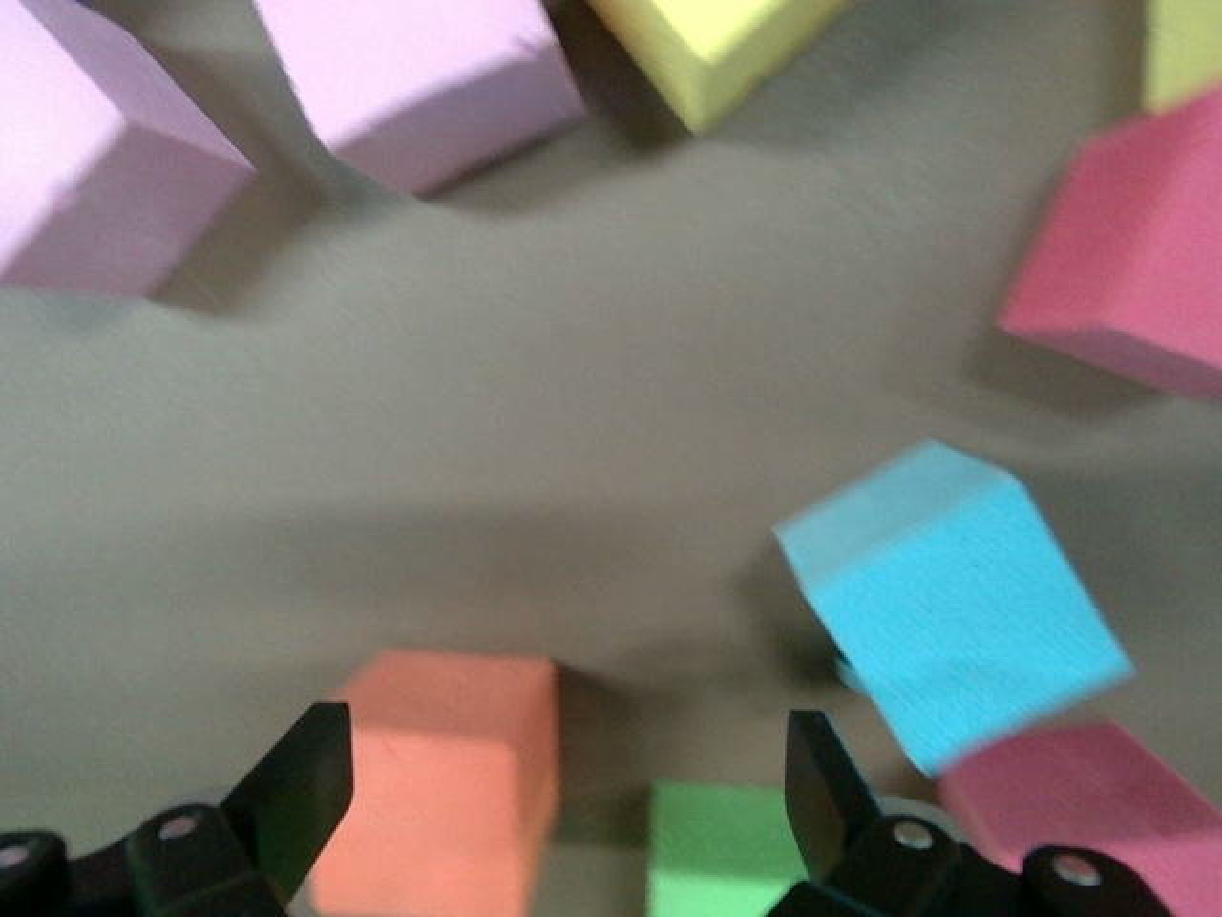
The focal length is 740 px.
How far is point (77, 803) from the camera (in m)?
0.287
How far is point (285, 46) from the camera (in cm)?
17.9
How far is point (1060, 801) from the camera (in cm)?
21.3
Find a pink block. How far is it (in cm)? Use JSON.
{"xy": [117, 170], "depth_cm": 19.8}
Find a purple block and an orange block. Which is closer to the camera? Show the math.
Purple block: pixel (417, 90), depth ~ 18.0 cm
Orange block: pixel (443, 831), depth ~ 20.6 cm
Comparison: 18.0 < 20.6
Closer: purple block
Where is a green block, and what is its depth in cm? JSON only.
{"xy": [722, 851], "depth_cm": 22.2}
